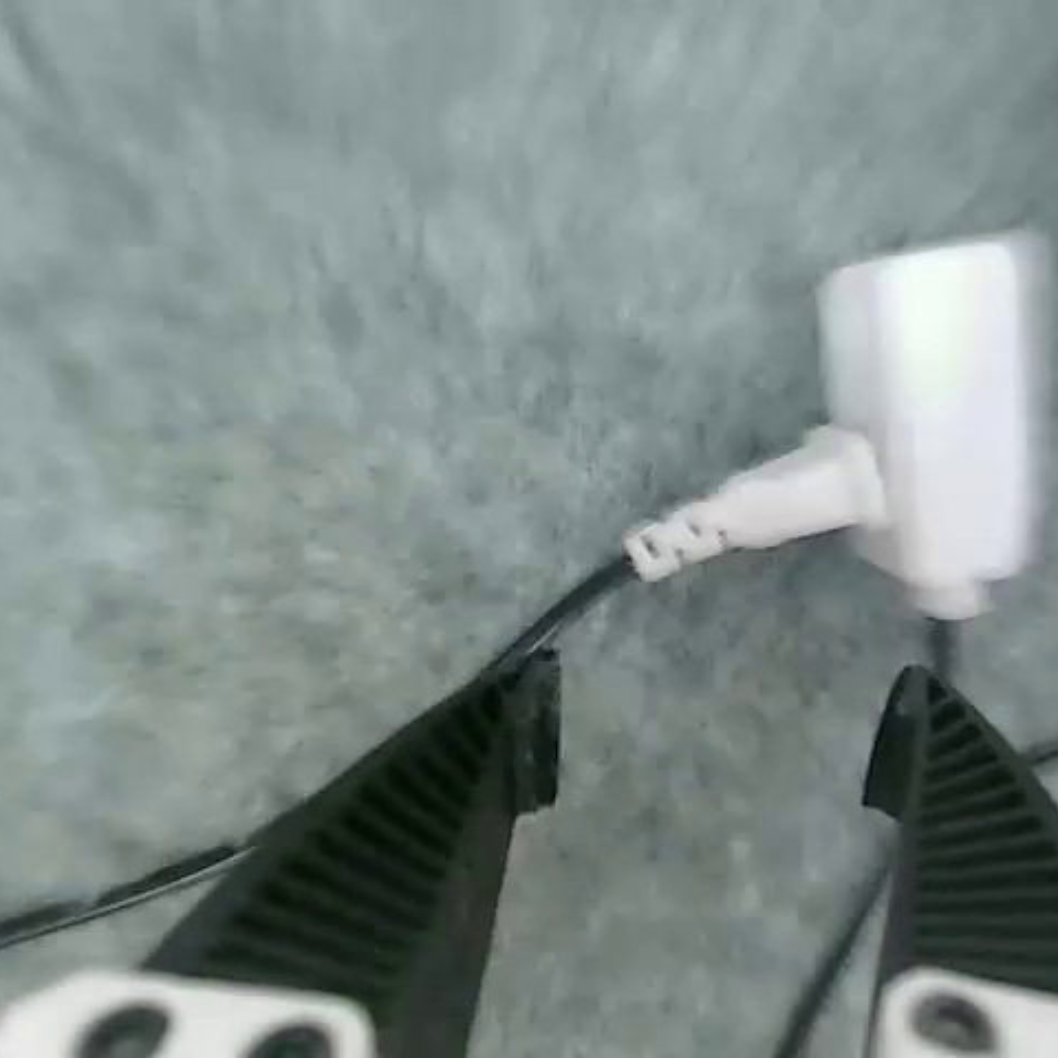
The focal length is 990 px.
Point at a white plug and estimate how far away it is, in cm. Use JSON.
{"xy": [765, 508], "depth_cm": 14.7}
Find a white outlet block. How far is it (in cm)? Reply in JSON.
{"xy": [942, 406], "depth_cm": 14.3}
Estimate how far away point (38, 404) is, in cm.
13.7
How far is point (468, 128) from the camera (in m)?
0.140
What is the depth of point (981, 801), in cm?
10.4
